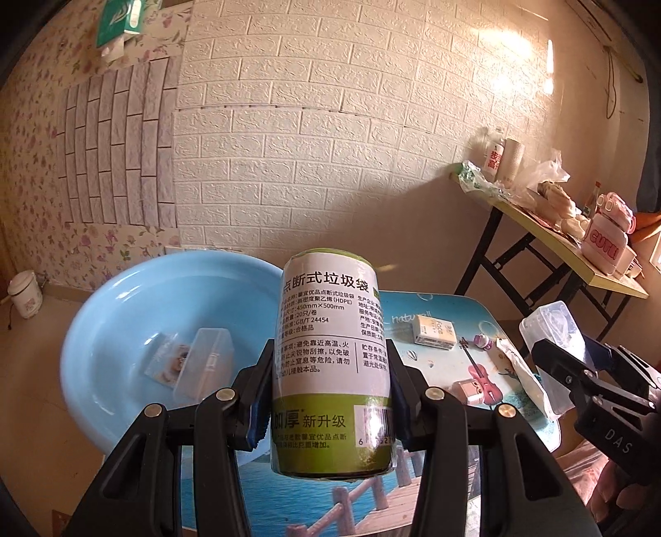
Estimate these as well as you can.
<question>i need the depth for the surface at (155,267)
A: 67.0 centimetres B: 41.1 centimetres C: 25.3 centimetres D: 109.0 centimetres</question>
<answer>C</answer>
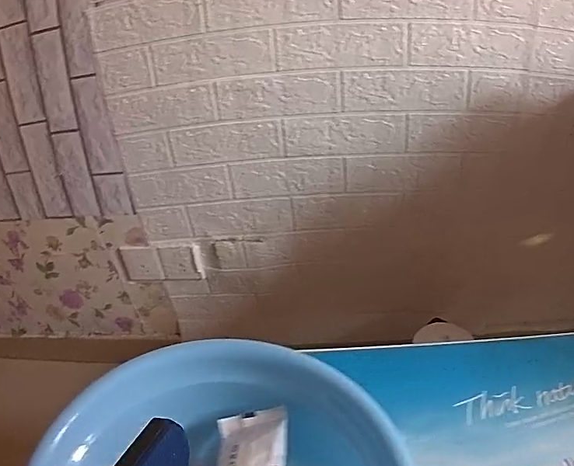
<question>i need the depth for the surface at (430,300)
A: 207.2 centimetres B: 96.3 centimetres C: 20.8 centimetres D: 44.7 centimetres</question>
<answer>B</answer>
